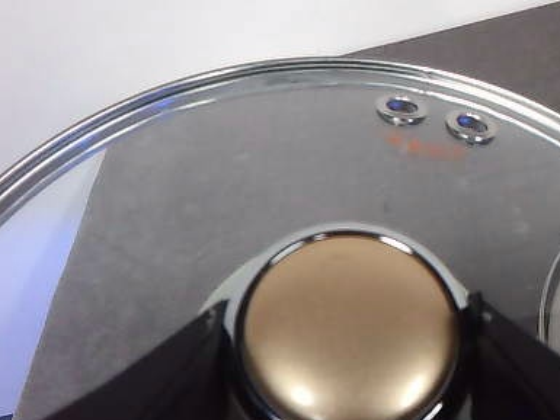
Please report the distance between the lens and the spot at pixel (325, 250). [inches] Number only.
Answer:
4.8
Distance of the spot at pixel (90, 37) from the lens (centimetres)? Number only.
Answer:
80.1
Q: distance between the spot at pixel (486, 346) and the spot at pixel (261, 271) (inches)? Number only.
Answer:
1.6
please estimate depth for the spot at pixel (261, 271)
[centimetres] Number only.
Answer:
12.0
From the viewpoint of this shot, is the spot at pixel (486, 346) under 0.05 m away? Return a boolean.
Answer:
false
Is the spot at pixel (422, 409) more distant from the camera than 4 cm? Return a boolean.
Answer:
true
